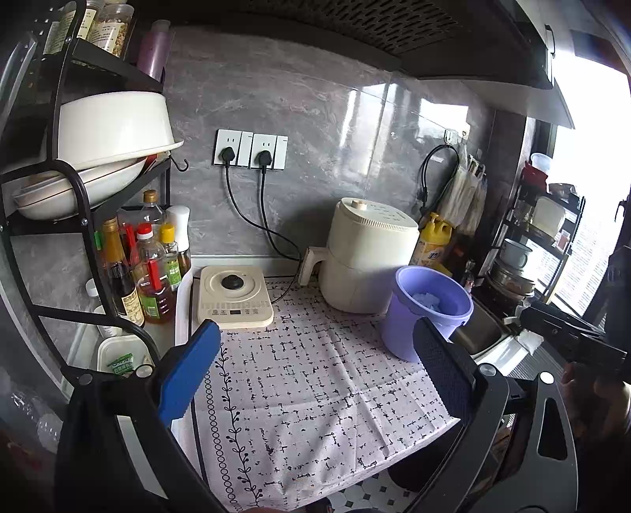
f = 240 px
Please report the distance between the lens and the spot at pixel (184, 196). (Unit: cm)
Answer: 53.5
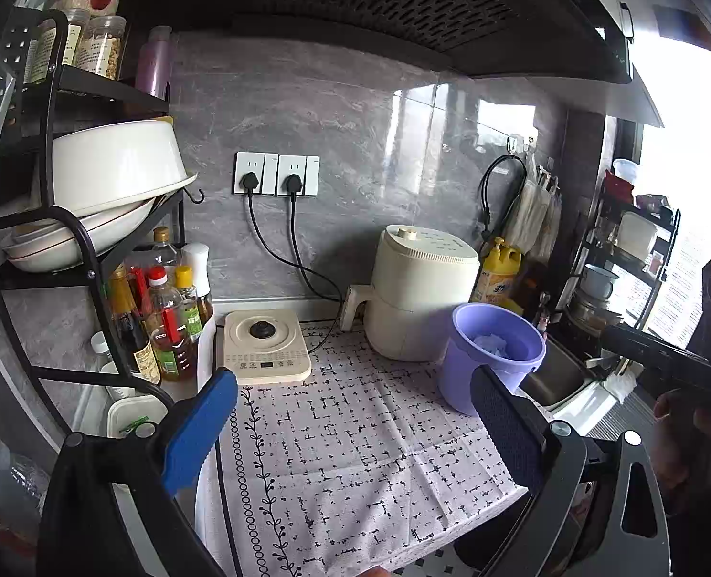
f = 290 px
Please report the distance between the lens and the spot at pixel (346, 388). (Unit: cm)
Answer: 54.4
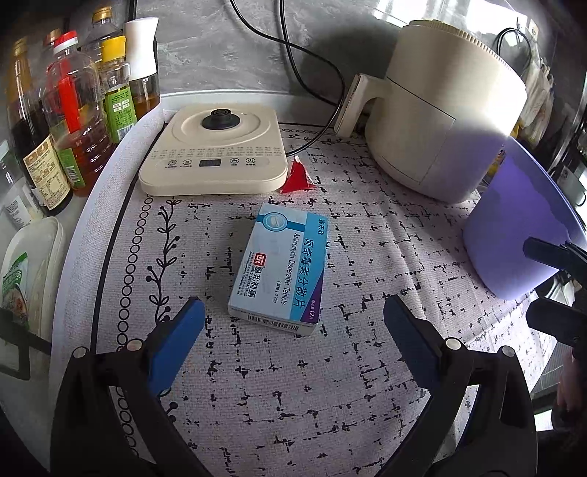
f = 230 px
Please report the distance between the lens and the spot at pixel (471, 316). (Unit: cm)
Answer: 18.9
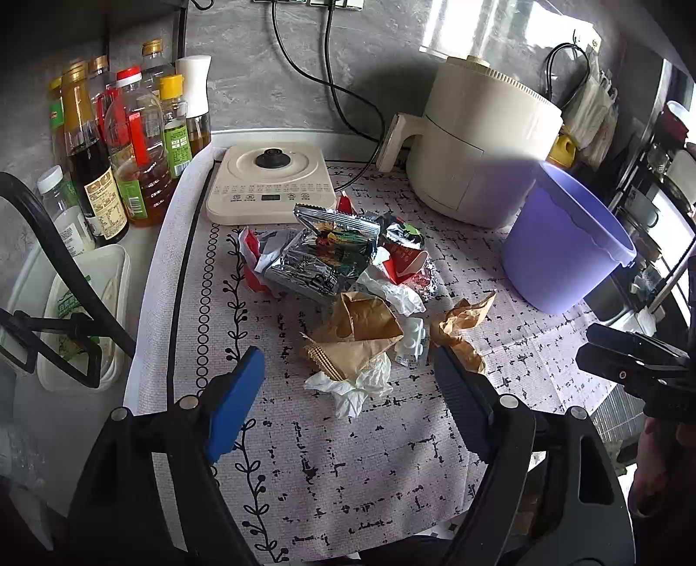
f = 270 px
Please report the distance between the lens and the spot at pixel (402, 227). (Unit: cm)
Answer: 28.1
